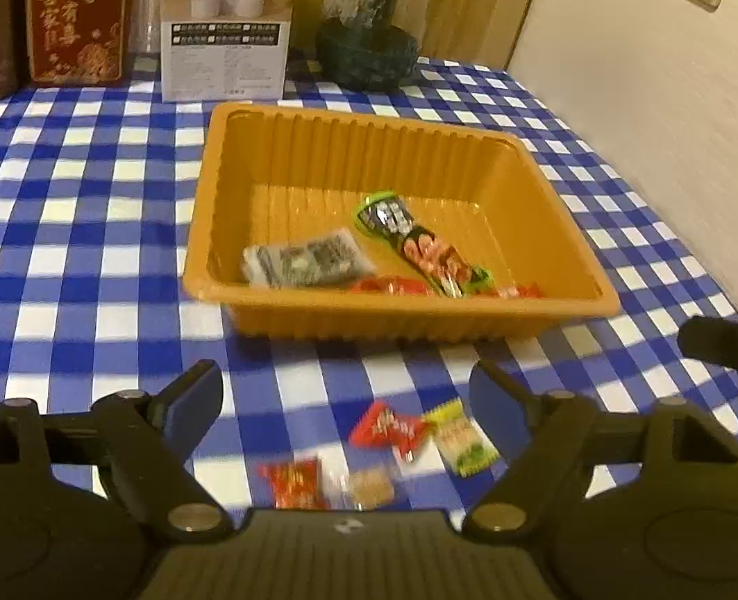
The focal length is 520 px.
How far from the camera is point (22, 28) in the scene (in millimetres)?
399

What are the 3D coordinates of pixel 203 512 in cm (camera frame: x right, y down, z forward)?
(-2.2, 2.9, 6.3)

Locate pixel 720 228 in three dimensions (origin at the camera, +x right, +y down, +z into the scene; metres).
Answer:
(0.386, -0.067, 0.469)

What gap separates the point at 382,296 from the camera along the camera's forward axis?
10.86 inches

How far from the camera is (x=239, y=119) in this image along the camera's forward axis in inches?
15.09

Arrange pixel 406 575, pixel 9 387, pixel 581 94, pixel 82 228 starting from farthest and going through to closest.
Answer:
pixel 581 94 > pixel 82 228 > pixel 9 387 > pixel 406 575

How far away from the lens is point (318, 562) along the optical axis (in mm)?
56

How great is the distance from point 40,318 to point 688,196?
627mm

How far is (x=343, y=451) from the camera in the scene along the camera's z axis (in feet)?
0.92

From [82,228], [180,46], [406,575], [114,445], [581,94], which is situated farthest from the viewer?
[581,94]

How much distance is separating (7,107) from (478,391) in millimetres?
534

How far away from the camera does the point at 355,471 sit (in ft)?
0.85

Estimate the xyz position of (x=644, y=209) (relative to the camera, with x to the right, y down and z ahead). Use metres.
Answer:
(0.325, -0.098, 0.540)

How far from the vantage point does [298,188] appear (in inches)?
16.83

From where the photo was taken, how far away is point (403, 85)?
2.026ft

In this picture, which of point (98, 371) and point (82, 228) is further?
point (82, 228)

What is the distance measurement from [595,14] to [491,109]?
0.20 m

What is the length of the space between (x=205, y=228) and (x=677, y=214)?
51.6cm

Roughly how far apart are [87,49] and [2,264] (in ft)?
0.90

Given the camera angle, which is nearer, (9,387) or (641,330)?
(9,387)

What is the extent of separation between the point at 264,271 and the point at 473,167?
22.4cm

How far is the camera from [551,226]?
38.0cm

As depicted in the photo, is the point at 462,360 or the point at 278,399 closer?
the point at 278,399
